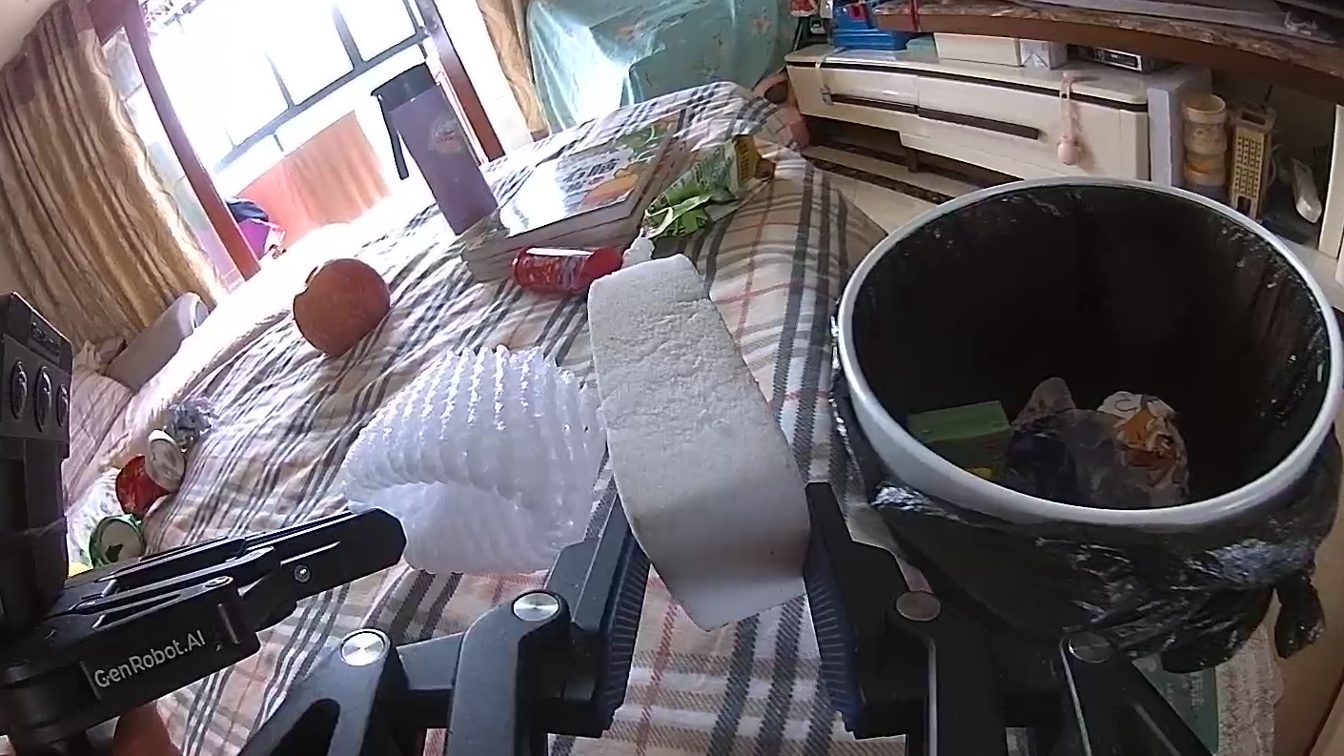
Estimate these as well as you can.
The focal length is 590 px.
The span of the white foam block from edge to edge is 2.9 centimetres.
